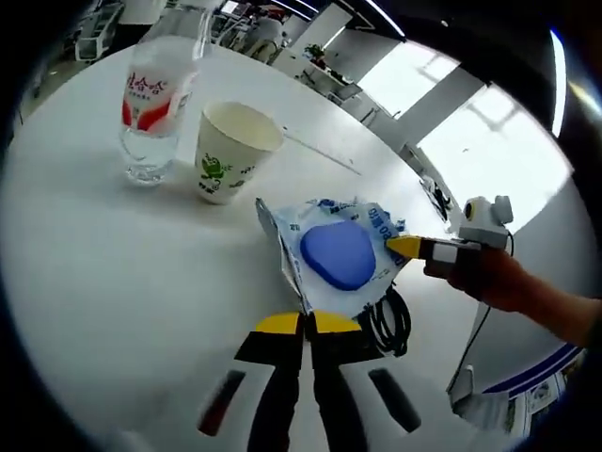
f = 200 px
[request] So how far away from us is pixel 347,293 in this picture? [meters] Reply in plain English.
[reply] Pixel 347,293 is at a depth of 0.180 m.
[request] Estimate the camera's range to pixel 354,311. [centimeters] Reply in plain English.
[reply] The distance between the lens and pixel 354,311 is 17.4 cm.
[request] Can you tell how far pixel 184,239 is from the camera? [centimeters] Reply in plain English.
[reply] The depth of pixel 184,239 is 14.2 cm.
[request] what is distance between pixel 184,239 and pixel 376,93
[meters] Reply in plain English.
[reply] Between pixel 184,239 and pixel 376,93, the distance is 4.186 m.
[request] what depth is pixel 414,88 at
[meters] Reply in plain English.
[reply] From where the picture was taken, pixel 414,88 is about 2.446 m away.
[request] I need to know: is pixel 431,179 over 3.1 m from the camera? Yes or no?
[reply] no
